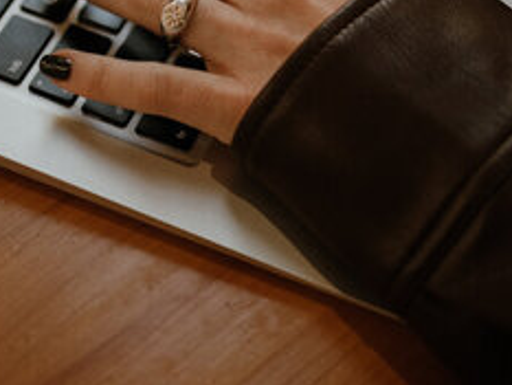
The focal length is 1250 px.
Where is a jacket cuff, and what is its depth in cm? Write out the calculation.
Pixel: (401, 124)
Endpoints: (295, 238), (510, 9)
Span in the image = √((510 − 295)² + (238 − 9)²) = 314 px
Actual span ≈ 10.5 cm
Distance = focal length × actual span ÷ span in the image = 1250 × 10.5 ÷ 314 = 41.8 cm
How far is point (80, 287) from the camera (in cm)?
43.9
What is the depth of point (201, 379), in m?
0.42
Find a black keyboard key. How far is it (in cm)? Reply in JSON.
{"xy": [16, 49], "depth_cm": 46.1}
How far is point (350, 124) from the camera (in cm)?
41.7
